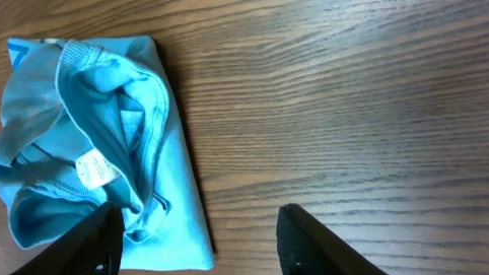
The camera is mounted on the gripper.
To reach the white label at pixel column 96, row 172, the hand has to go left.
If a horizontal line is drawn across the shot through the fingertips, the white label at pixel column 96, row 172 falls above it.
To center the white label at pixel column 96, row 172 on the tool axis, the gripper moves 3.0 in left and 3.0 in down.
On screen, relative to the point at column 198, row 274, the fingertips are higher.
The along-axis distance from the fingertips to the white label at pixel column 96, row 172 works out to 4.9 in.
